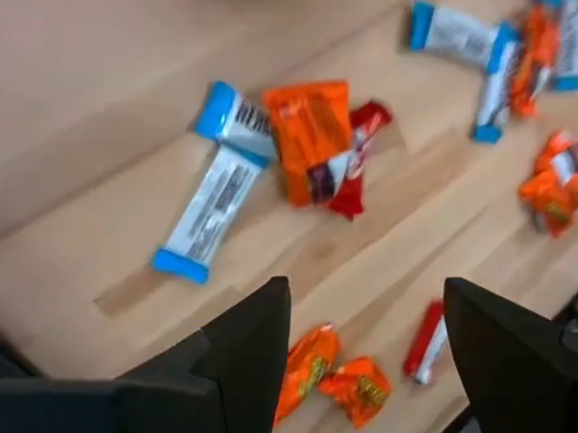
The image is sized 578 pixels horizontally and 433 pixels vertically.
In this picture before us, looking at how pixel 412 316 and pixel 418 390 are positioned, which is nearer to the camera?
pixel 412 316

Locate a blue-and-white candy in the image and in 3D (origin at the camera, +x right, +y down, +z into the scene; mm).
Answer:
[212,208], at (-46, -5, 261)

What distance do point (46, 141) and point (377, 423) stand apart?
1.107ft

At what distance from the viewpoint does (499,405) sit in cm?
7.3

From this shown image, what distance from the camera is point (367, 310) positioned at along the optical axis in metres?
0.333

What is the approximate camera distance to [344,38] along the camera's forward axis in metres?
0.276

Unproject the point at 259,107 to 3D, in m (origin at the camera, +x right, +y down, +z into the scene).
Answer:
(-0.017, -0.068, 0.262)

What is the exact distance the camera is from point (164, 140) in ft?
0.815

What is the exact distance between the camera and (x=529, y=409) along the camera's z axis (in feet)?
0.210

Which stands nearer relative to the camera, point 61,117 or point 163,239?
point 61,117

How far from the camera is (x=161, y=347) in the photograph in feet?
0.900

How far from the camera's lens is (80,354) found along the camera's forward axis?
0.256m

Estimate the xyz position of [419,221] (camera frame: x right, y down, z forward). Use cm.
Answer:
(11.0, 0.4, 33.4)

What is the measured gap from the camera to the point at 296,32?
0.864 feet

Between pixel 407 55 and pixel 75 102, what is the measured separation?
0.716 feet

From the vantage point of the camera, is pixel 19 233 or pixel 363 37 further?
pixel 363 37

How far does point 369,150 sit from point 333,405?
0.212 m

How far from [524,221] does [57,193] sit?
38.9 cm
